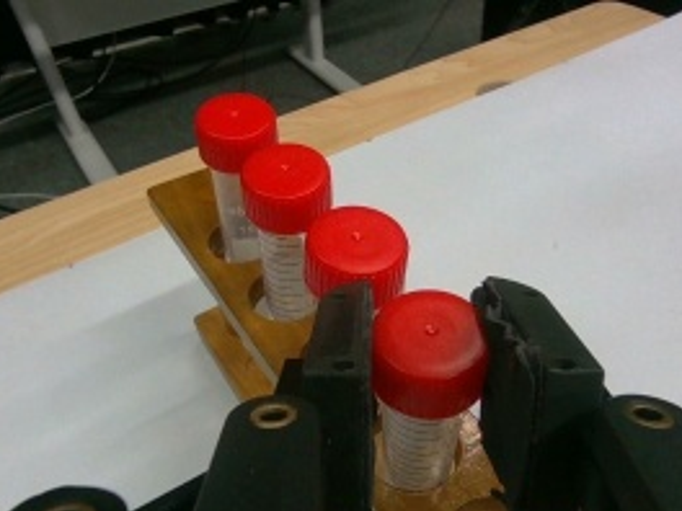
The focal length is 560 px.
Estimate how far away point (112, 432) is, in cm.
23.3
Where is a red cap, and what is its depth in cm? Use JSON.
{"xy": [430, 367], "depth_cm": 8.0}
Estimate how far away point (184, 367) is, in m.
0.255
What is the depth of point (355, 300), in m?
0.089
